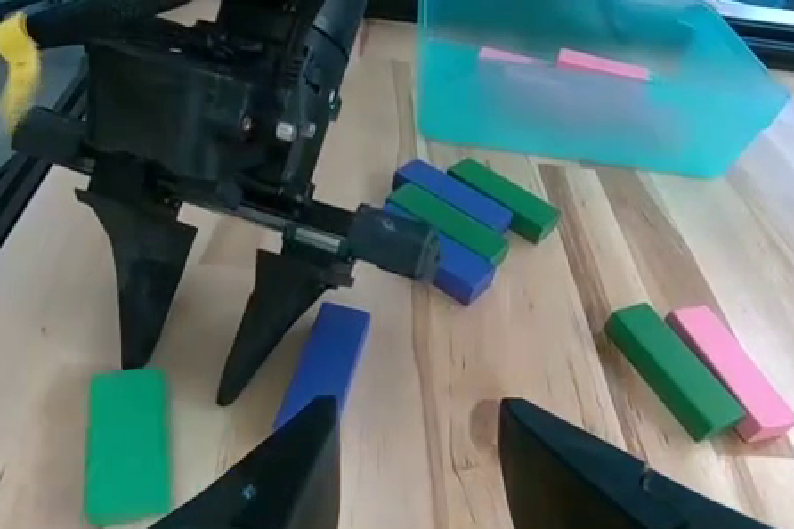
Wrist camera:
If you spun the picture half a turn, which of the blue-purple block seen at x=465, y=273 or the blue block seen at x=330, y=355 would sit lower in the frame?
the blue-purple block
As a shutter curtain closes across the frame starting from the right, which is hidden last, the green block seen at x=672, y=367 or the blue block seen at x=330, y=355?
the blue block
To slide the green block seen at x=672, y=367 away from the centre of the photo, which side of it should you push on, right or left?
left
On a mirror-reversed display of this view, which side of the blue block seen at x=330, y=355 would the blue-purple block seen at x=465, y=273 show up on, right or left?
left
